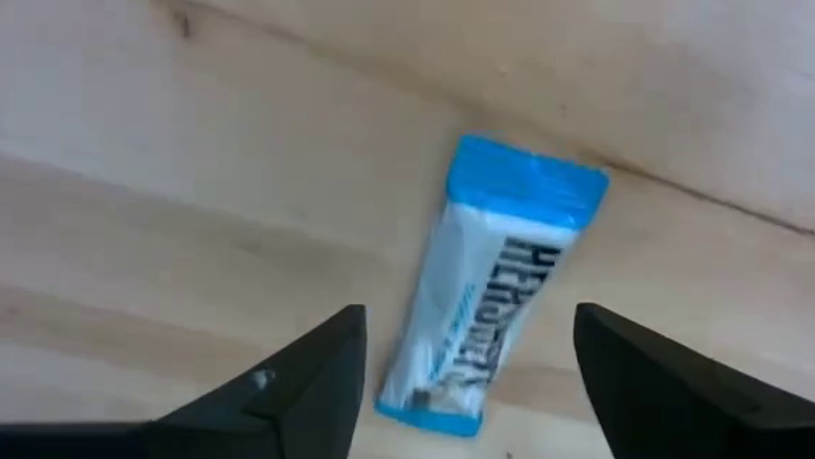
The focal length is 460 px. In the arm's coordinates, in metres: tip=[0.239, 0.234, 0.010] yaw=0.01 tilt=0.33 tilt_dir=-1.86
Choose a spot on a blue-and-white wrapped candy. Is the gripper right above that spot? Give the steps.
Blue-and-white wrapped candy: at (483, 331)
Spot straight below the gripper: (484, 307)
Error right in the picture ≈ 0.001 m
Error up in the picture ≈ -0.008 m
Picture right, in the arm's axes = (cos(yaw), sin(yaw)) = (cos(0.01), sin(0.01)) = (1.000, 0.010)
Picture up, in the arm's axes = (-sin(yaw), cos(yaw)) = (-0.010, 1.000)
Move = error right × picture right + error up × picture up = 0.001 × (1.000, 0.010) + (-0.008) × (-0.010, 1.000) = (0.001, -0.008) m
Goal = tip + move = (0.239, 0.234) + (0.001, -0.008) = (0.240, 0.226) m
Length of the move = √(0.001² + (-0.008)²) = 0.008 m
Lined up (within 0.02 m)? 0.008 < 0.02, so yes
